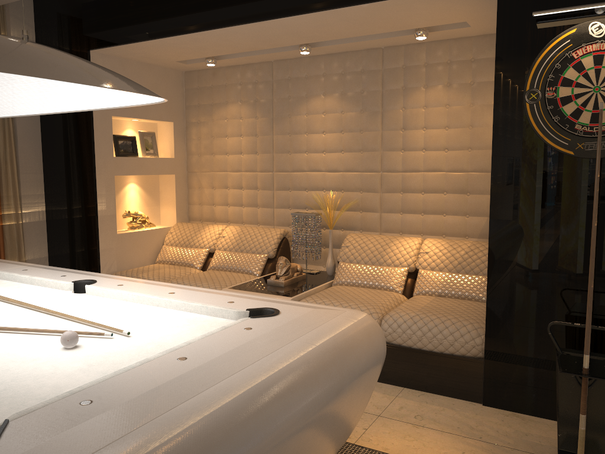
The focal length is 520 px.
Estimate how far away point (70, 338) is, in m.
1.702
